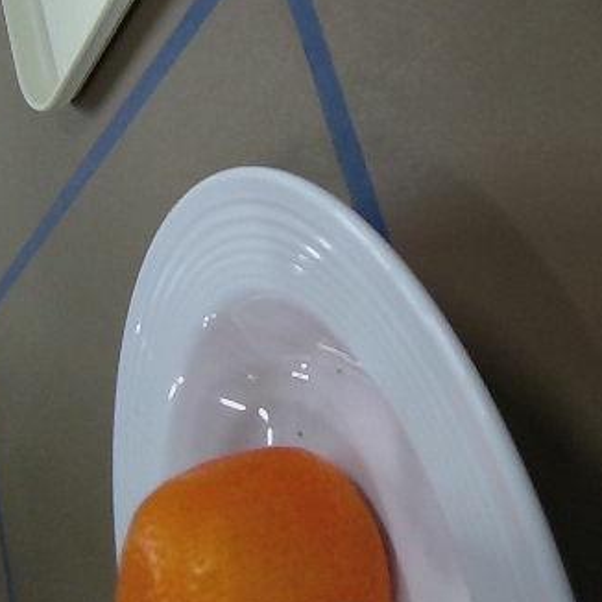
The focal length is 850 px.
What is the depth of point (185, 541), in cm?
18.7
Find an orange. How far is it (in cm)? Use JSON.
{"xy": [255, 543], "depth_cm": 18.8}
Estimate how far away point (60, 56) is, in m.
0.390
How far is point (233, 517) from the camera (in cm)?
19.1
